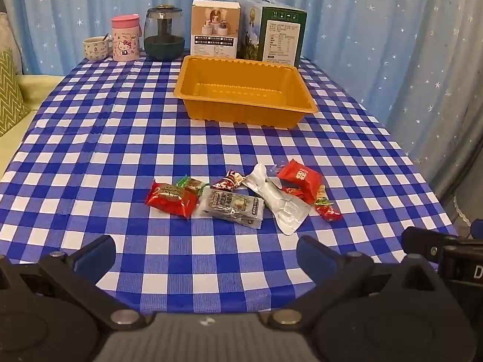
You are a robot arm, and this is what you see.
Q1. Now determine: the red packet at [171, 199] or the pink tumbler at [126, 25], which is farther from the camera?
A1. the pink tumbler

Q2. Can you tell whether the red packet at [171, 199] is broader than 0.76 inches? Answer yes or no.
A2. yes

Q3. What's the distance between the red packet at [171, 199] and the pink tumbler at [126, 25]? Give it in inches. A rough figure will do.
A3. 25 inches

